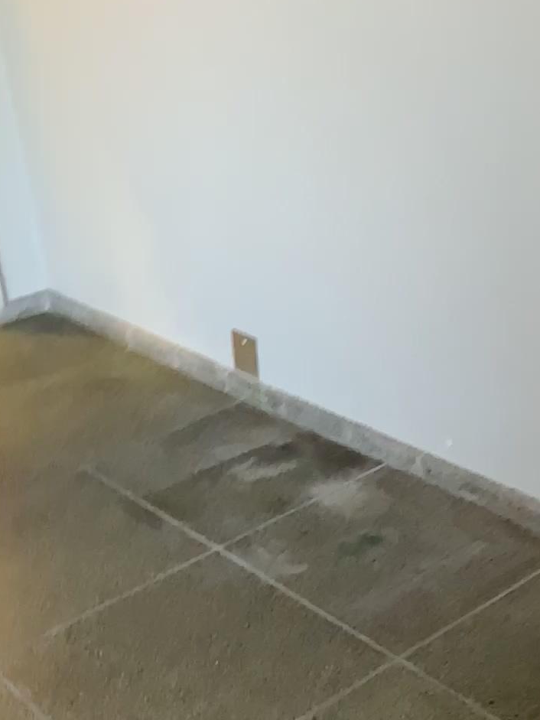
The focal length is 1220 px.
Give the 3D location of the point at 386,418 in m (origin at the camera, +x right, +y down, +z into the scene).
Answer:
(0.34, 0.17, 3.49)

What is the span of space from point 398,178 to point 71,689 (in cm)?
150

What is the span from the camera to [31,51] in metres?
4.52

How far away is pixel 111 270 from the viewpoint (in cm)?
452

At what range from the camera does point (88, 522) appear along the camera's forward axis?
341cm

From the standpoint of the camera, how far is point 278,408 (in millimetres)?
3881

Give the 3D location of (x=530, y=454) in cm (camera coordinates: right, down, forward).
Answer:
(66, 24, 308)

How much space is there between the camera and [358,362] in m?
3.51

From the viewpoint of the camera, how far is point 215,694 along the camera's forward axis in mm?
2649

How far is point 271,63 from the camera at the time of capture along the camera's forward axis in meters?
3.42

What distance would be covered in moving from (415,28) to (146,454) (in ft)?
4.98

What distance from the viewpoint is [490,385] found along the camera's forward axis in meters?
3.12

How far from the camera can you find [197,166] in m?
3.86

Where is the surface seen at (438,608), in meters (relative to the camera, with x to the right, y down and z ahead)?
(0.40, 0.59, 2.85)
